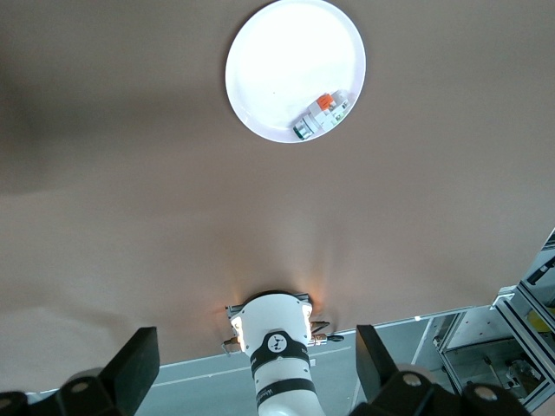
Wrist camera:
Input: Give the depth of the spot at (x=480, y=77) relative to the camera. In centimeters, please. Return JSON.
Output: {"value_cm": 49.5}
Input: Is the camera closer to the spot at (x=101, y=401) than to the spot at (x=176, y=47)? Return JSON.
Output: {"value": true}
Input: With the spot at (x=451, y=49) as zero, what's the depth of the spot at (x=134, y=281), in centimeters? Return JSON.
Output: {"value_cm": 18.1}
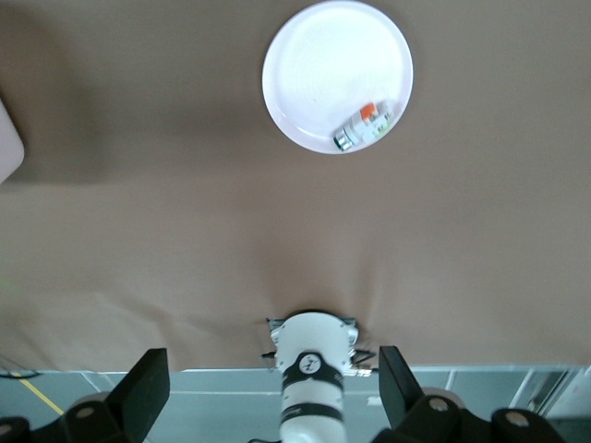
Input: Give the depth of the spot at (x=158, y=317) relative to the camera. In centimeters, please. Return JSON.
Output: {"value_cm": 79.1}
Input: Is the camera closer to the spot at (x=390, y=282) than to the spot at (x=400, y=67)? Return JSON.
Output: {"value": false}
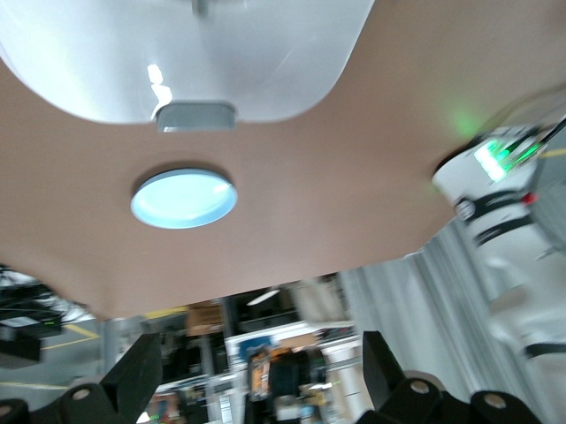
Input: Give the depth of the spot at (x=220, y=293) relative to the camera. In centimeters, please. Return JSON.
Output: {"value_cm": 118.4}
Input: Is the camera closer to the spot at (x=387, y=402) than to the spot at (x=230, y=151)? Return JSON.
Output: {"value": true}
